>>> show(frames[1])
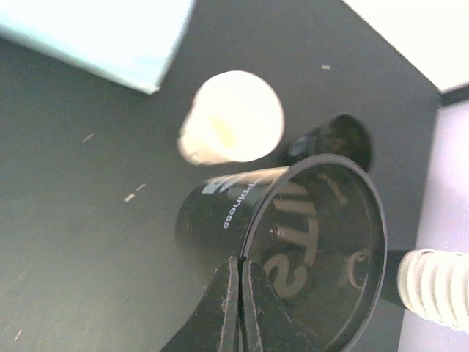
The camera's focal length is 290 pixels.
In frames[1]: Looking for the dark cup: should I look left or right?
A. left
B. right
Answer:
B
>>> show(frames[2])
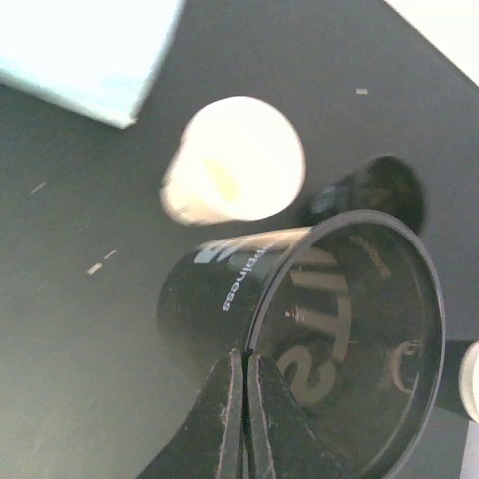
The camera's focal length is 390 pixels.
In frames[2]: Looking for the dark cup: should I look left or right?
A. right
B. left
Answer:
A
